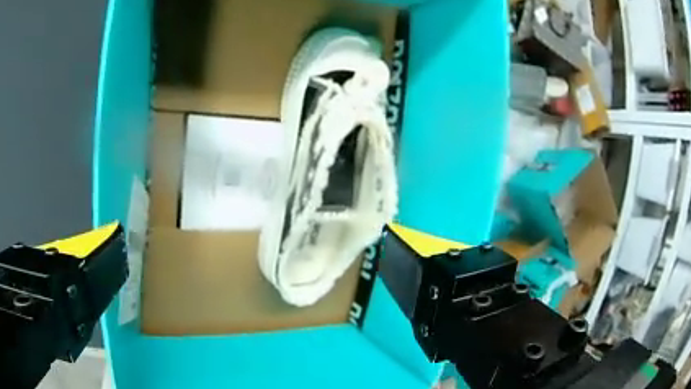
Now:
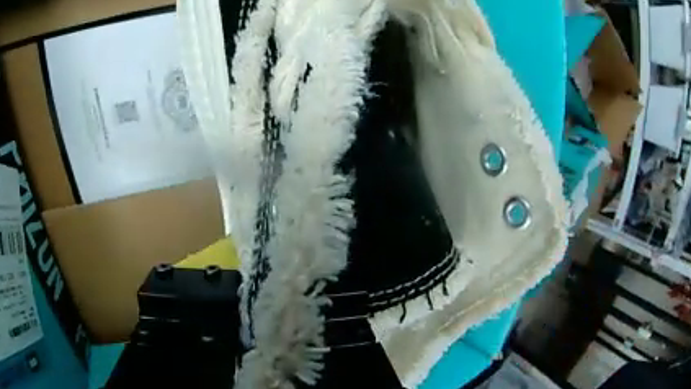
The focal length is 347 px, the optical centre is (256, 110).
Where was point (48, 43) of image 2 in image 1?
[191, 117]
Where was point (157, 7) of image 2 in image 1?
[267, 116]
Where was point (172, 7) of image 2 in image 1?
[276, 117]
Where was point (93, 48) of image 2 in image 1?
[221, 131]
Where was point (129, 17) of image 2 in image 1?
[249, 118]
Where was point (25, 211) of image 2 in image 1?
[146, 225]
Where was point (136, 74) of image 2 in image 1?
[245, 157]
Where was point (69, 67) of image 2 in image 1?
[202, 139]
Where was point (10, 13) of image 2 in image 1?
[167, 87]
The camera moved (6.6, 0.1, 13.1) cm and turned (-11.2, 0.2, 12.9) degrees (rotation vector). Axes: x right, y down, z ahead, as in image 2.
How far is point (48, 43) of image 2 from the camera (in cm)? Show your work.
In image 1: (191, 117)
Lens distortion: too large to triangulate
Depth by eye ≈ 19.1 cm
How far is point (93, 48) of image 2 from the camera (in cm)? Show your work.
In image 1: (221, 131)
Lens distortion: too large to triangulate
Depth by eye ≈ 20.0 cm
